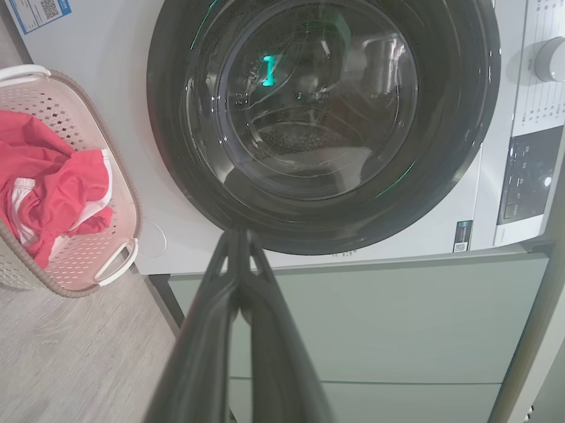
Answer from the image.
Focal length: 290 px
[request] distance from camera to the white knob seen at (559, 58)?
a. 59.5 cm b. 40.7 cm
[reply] b
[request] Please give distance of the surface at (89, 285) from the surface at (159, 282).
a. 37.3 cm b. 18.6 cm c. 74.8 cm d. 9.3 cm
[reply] a
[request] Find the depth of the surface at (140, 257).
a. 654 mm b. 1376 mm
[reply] a
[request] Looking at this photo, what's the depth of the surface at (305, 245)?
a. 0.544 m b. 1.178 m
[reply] a
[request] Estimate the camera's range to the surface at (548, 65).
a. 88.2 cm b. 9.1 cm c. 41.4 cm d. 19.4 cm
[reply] c
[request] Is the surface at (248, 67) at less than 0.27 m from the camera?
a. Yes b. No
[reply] b
